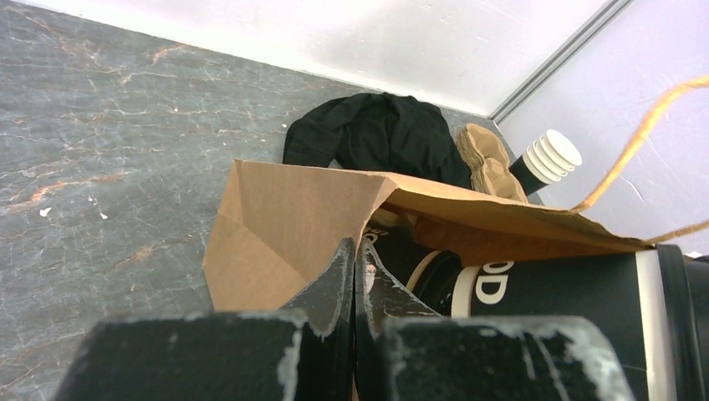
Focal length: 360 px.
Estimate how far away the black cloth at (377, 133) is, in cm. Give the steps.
True span: about 28.2 cm
Opposite edges: (294, 122), (454, 144)
Span in pixels = sqrt((454 - 294)^2 + (144 - 122)^2) = 162 px
Distance from the camera = focal length * true span / span in pixels = 360 * 28.2 / 162 = 62.7 cm
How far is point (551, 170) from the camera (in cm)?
69.1
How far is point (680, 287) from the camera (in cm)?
15.7
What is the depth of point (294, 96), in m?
0.636
